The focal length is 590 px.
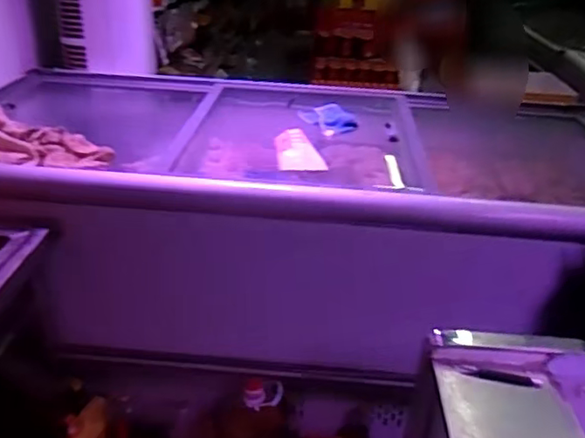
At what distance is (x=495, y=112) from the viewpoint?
2219mm

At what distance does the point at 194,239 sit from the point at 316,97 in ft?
2.242

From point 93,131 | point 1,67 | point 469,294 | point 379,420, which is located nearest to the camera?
point 469,294

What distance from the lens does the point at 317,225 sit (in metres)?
1.649

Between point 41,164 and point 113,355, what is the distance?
546 mm

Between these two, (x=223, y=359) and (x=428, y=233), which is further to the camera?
(x=223, y=359)

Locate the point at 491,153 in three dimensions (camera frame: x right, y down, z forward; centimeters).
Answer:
(71.7, -23.8, 214.7)

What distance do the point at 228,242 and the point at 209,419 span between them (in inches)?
20.07

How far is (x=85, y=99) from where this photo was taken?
7.974ft

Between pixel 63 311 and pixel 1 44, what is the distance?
3.858ft

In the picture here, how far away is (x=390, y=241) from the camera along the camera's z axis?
1588 millimetres

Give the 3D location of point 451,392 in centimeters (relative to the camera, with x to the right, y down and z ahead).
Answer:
(25.7, 28.0, 96.1)

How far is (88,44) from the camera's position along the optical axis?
7.730 feet

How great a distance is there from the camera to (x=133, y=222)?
1610 mm

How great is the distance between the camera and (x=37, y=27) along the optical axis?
104.06 inches

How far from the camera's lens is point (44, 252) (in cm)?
151.4

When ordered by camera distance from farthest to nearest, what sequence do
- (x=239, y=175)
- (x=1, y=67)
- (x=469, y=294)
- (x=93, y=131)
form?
(x=93, y=131) → (x=1, y=67) → (x=239, y=175) → (x=469, y=294)

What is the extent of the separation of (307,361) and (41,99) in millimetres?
1594

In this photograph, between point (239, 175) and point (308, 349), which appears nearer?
point (308, 349)

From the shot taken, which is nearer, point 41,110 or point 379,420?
point 379,420

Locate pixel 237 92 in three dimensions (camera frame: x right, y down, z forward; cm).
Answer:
(-19.8, -45.0, 211.9)

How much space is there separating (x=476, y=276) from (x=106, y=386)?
1.041 meters

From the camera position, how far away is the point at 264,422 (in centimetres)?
175.0
